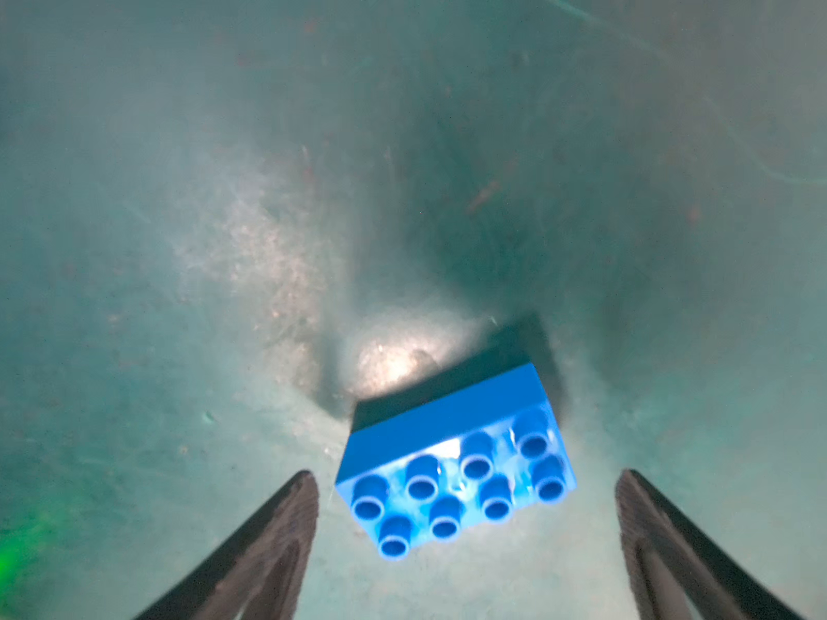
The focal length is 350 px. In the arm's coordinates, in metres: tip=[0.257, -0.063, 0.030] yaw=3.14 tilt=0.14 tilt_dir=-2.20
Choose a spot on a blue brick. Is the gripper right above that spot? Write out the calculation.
Blue brick: pixel (440, 470)
Going straight down, the gripper lands at: (466, 495)
Gap right in the picture ≈ -0.007 m
Gap up in the picture ≈ 0.008 m
Picture right, in the arm's axes = (cos(yaw), sin(yaw)) = (cos(3.14), sin(3.14)) = (-1.000, 0.002)
Picture up, in the arm's axes = (-sin(yaw), cos(yaw)) = (-0.002, -1.000)
Move = gap right × picture right + gap up × picture up = -0.007 × (-1.000, 0.002) + 0.008 × (-0.002, -1.000) = (0.007, -0.008) m
Target = tip + move = (0.257, -0.063) + (0.007, -0.008) = (0.264, -0.071) m
Distance to move = √(0.007² + (-0.008)²) = 0.011 m
Lined up (within 0.02 m)? 0.011 < 0.02, so yes
